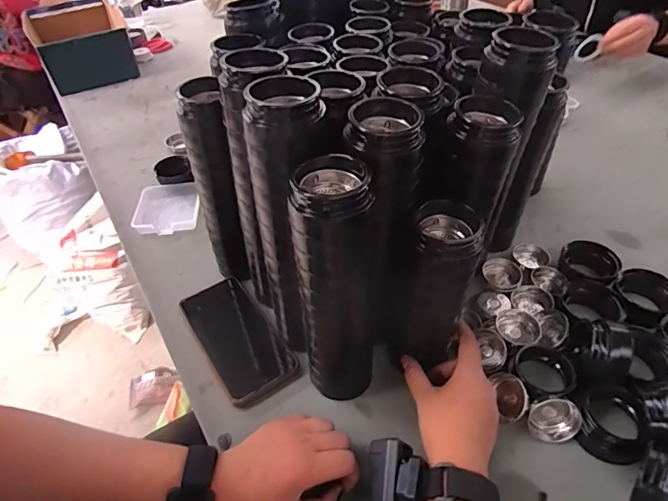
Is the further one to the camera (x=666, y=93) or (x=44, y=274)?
(x=44, y=274)

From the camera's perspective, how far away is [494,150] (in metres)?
0.371

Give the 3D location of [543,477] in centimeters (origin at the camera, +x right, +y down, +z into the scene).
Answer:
(18.4, 19.9, 38.5)

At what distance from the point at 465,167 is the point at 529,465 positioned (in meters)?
0.272

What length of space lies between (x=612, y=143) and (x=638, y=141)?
4.6 centimetres

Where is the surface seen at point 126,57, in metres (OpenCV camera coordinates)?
(-0.479, -0.446, 1.018)

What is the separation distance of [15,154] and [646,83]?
6.375ft

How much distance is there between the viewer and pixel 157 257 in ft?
2.023

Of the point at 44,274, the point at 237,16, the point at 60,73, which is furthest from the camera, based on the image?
the point at 44,274

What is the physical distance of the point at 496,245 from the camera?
58.7 centimetres

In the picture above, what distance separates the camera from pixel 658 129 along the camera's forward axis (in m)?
0.792

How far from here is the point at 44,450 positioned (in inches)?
12.58

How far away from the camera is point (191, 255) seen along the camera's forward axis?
604mm

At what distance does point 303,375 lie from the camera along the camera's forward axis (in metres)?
0.464

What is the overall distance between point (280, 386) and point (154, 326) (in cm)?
102.0

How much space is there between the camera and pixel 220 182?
47.1 centimetres

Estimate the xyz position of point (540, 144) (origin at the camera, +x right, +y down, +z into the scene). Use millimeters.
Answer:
(227, -117, 484)

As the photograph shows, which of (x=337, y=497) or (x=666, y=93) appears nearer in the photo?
(x=337, y=497)

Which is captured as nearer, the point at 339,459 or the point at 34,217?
the point at 339,459

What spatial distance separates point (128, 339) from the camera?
1.319 meters

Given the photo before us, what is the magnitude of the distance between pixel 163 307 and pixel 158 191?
0.233 metres

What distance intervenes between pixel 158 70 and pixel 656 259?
1.128 metres

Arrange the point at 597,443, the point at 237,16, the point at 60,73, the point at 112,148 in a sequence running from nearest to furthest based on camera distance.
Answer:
1. the point at 597,443
2. the point at 237,16
3. the point at 112,148
4. the point at 60,73
